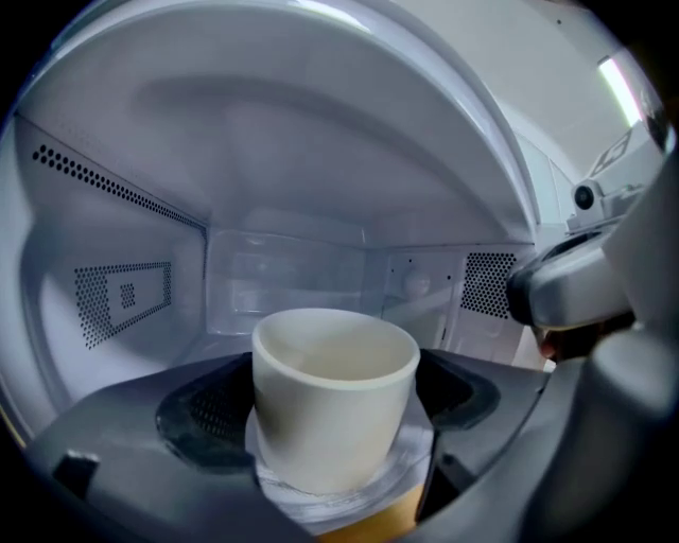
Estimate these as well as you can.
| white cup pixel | 331,403 |
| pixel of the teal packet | not found |
